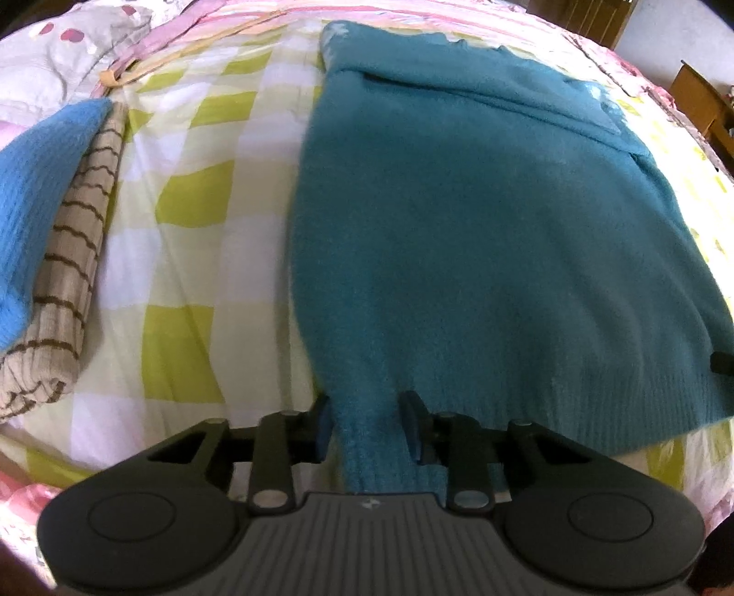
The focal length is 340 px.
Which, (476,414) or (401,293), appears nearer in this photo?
(476,414)

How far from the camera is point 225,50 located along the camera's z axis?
1.075 ft

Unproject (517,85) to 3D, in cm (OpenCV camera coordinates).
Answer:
(15.7, -24.7, 27.5)

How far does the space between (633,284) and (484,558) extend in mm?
257

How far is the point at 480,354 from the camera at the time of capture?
0.167m

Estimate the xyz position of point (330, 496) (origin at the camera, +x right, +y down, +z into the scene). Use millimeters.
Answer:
(-8, 35, 60)

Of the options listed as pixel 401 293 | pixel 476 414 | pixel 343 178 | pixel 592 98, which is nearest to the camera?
pixel 476 414

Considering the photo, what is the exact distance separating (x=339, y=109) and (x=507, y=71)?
0.237m

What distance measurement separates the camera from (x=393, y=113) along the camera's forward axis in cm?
23.6

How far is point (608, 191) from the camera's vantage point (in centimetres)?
25.0

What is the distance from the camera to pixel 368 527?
0.172 feet

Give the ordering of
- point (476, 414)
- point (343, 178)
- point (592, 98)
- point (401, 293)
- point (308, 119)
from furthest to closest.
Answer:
point (592, 98) > point (308, 119) > point (343, 178) > point (401, 293) > point (476, 414)

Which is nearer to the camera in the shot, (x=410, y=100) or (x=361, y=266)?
(x=361, y=266)

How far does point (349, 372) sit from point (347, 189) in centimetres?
11.5

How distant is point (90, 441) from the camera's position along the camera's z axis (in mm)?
129

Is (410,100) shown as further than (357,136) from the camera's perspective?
Yes

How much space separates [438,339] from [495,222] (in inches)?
3.76

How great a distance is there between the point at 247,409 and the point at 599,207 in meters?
0.306

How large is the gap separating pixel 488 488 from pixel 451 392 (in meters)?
0.097

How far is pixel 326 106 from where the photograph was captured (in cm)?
22.7

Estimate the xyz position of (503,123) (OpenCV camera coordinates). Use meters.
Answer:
(0.126, -0.183, 0.266)

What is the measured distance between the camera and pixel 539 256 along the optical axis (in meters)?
0.200

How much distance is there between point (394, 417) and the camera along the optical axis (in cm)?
15.0
